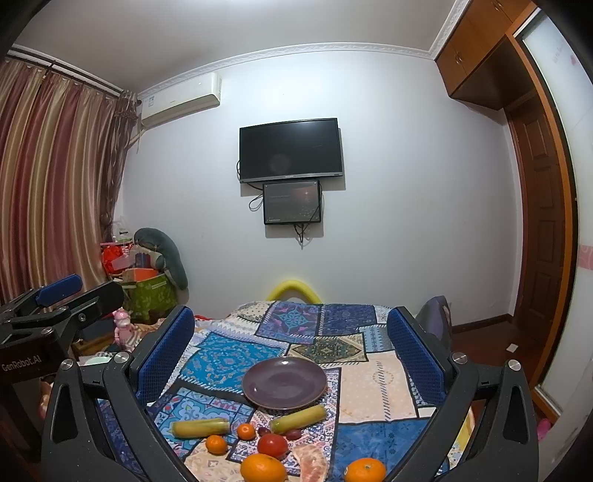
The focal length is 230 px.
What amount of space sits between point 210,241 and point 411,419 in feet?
5.612

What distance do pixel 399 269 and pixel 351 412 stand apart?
134.8 cm

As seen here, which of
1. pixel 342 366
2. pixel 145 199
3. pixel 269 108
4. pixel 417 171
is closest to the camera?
pixel 342 366

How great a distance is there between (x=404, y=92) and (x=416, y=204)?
3.086ft

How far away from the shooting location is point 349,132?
4.887 ft

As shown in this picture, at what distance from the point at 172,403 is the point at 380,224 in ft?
5.066

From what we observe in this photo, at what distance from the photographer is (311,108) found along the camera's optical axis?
151.2cm

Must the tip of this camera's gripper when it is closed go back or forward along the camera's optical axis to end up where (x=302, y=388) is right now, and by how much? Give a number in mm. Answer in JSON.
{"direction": "forward", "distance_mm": 323}

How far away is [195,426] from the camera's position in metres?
0.292

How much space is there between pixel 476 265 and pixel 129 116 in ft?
11.475

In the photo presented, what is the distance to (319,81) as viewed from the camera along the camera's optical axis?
1476 mm

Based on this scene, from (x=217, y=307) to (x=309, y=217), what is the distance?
1.035 m

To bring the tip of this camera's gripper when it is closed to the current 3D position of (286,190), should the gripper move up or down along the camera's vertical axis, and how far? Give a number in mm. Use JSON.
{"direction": "up", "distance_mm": 411}

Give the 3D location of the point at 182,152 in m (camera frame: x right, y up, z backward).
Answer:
(-0.926, 0.806, -1.713)

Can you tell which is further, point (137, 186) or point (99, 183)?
point (137, 186)

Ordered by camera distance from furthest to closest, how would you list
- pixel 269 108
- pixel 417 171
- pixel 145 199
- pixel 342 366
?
pixel 145 199 > pixel 269 108 > pixel 417 171 > pixel 342 366

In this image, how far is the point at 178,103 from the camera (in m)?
1.540

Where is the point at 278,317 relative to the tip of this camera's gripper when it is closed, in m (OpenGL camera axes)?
(-0.042, -0.235, -0.707)

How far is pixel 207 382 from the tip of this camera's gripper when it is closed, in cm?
49.9

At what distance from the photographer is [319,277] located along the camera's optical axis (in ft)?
5.334

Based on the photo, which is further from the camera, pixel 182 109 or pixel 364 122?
pixel 182 109

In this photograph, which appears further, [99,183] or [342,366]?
[99,183]

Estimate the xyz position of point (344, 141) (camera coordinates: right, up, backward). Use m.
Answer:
(0.398, 0.753, -1.503)

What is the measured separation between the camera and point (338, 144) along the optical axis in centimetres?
145.4

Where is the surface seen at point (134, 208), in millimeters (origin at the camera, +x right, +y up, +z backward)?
(-1498, 364, -1833)

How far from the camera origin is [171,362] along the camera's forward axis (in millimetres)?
86

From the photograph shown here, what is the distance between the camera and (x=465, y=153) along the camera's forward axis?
1.338 m
